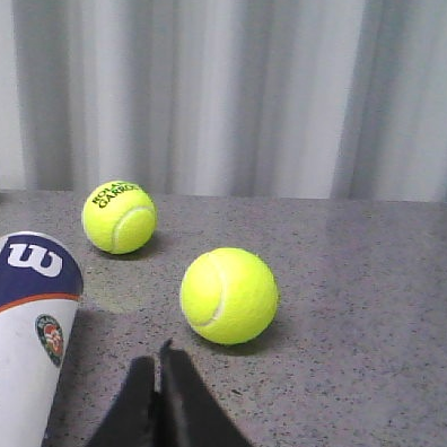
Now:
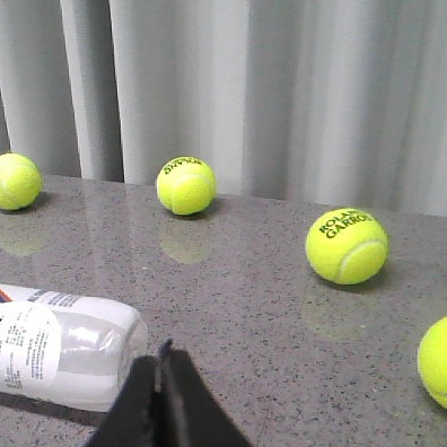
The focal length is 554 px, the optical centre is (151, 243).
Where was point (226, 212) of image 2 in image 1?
[6, 205]
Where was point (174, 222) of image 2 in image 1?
out of view
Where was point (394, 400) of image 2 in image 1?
[164, 341]
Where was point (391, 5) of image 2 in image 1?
[140, 3]
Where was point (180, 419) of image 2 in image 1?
on the gripper
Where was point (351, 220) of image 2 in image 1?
[119, 191]
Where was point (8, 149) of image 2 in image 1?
out of view
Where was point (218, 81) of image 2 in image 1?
out of view
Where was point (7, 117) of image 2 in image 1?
out of view
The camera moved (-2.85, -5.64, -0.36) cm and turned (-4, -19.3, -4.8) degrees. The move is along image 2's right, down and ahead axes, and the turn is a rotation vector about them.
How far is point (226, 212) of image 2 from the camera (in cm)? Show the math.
Same point in image 1: (6, 205)
Lens distortion: small
Without the rotation = (6, 205) rotated by (4, 19.3, 4.8) degrees = (201, 163)
Parallax in y = 163 - 212 = -49 px
Pixels from centre = 163 - 243 = -80 px
Depth = (focal length * move down - pixels from centre * move ahead) / parallax = (554 * (-5.64) - (-80) * (-0.36)) / (-49) = (-3124.56 - 28.8) / (-49) = -3153.36 / (-49) = 64.4 cm
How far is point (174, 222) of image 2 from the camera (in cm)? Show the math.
Same point in image 1: out of view, so can't triangulate
Estimated depth ≈ 62.5 cm
